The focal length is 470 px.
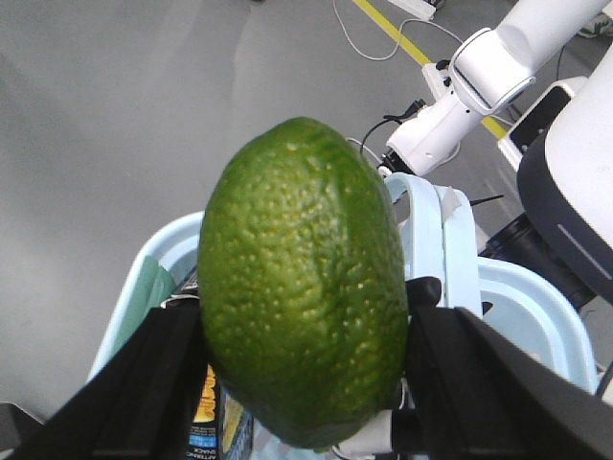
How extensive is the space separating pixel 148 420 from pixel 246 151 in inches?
2.37

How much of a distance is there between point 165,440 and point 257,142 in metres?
0.065

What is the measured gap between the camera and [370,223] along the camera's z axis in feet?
0.337

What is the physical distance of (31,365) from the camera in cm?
99.4

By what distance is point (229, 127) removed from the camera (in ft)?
5.272

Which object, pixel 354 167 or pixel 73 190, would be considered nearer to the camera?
pixel 354 167

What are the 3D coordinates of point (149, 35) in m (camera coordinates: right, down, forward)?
(-0.568, -0.651, 1.736)

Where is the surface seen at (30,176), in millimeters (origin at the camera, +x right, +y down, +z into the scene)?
(-780, -104, 1348)

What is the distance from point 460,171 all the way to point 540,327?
1.492m

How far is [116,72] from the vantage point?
161.5 centimetres

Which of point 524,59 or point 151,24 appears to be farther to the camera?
point 151,24

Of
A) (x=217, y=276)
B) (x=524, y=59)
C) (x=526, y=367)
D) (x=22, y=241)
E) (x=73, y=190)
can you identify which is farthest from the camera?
(x=73, y=190)

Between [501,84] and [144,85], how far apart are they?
1.323 meters

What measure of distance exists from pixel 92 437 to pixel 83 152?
1515 millimetres

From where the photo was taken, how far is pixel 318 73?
1840 mm

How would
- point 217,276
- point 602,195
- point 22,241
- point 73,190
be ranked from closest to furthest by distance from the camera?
point 217,276 → point 602,195 → point 22,241 → point 73,190

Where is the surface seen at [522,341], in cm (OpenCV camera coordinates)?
(15.5, 9.2, 33.8)

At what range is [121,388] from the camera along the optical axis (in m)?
0.082

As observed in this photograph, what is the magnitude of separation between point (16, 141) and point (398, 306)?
61.79 inches

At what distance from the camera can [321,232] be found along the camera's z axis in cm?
9.7

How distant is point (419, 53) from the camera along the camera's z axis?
79.97 inches

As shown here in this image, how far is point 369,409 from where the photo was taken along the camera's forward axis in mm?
106

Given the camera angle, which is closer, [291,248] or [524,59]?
[291,248]
